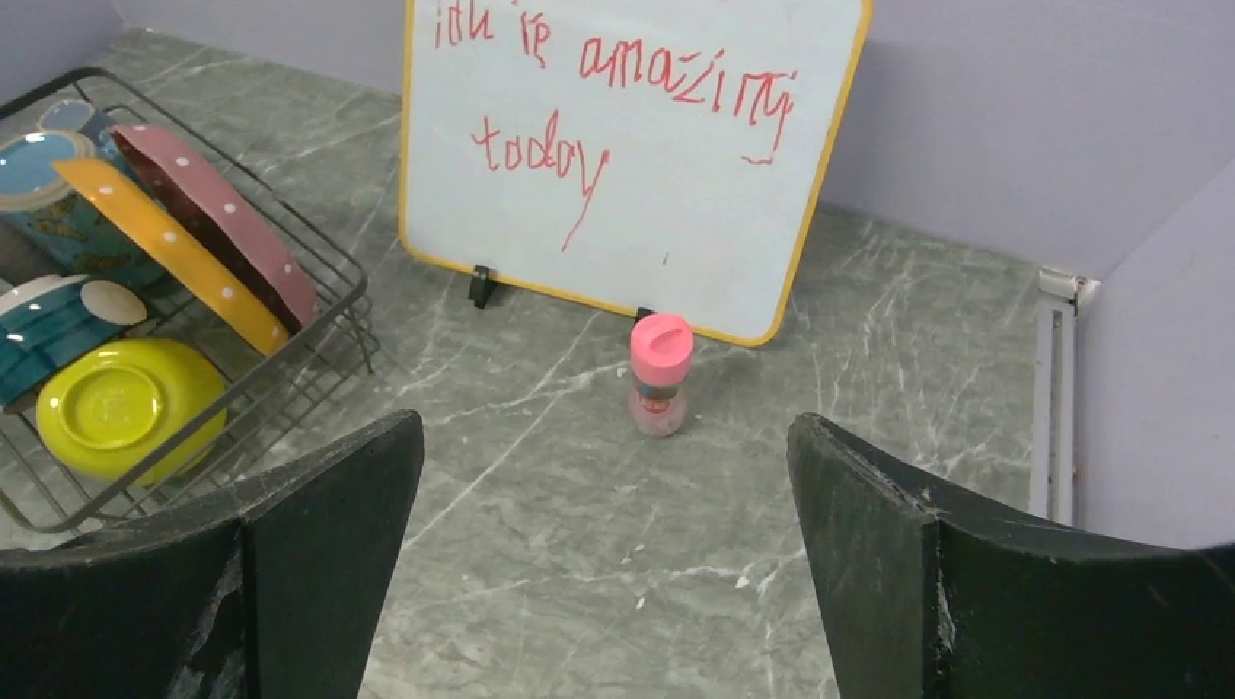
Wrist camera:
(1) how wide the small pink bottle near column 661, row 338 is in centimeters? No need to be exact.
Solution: 4 centimeters
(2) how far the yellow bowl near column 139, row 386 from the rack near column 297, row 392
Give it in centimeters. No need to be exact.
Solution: 12 centimeters
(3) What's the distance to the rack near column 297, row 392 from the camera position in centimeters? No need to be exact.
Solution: 54 centimeters
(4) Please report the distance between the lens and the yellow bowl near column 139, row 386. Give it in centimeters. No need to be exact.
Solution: 44 centimeters
